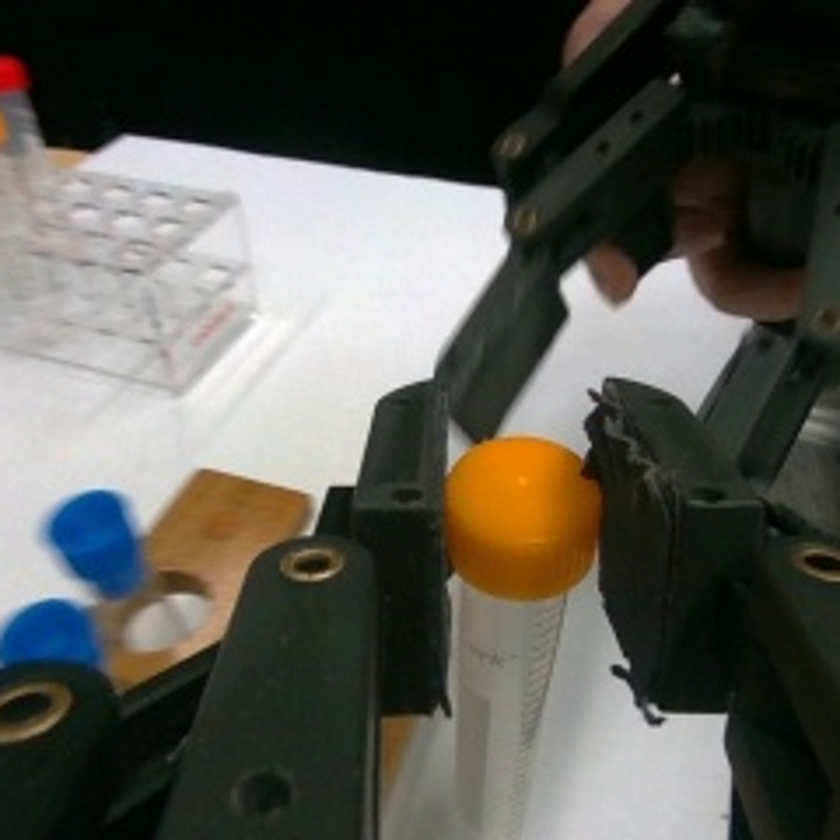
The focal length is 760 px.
distance from the blue cap at (92,533) to the orange-capped tube at (519,495)	98 millimetres
which farther the orange-capped tube at (519,495) vs the blue cap at (92,533)	The blue cap
object length the blue cap at (92,533)	22 millimetres
